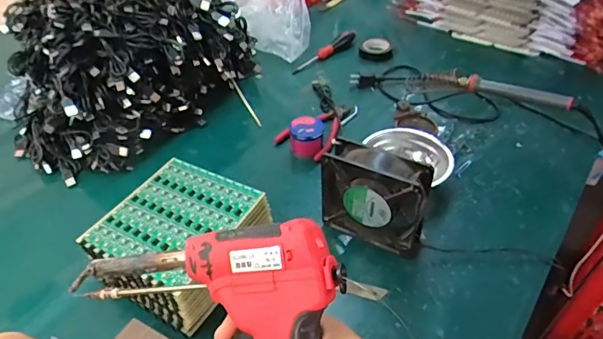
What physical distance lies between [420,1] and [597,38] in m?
0.37

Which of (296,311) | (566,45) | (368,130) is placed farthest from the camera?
(566,45)

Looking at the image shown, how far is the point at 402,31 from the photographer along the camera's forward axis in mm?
920

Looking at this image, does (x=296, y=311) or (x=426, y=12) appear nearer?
(x=296, y=311)

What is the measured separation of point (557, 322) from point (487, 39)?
678 mm

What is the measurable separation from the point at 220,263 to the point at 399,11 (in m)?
0.95

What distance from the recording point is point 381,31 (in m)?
0.93

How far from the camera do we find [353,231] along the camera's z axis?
552mm

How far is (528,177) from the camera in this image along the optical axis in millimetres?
609

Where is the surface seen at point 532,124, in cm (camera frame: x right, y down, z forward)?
(37.2, -7.2, 69.8)

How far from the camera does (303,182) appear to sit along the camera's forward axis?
622 millimetres

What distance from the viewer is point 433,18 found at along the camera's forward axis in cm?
96.7

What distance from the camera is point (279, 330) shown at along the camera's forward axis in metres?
0.24

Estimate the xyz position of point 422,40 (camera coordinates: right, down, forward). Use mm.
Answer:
(246, -264, 885)

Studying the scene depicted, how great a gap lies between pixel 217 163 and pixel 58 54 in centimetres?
26.9

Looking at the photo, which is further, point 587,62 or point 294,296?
point 587,62

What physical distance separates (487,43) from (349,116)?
37.8 cm

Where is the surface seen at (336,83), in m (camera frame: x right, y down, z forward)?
(0.064, -0.159, 0.804)

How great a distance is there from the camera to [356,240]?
1.768 feet

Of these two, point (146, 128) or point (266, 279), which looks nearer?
point (266, 279)

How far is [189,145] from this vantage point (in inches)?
27.92

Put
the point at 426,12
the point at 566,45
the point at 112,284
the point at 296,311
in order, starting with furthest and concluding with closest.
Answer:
the point at 426,12, the point at 566,45, the point at 112,284, the point at 296,311

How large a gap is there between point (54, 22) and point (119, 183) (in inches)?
9.60
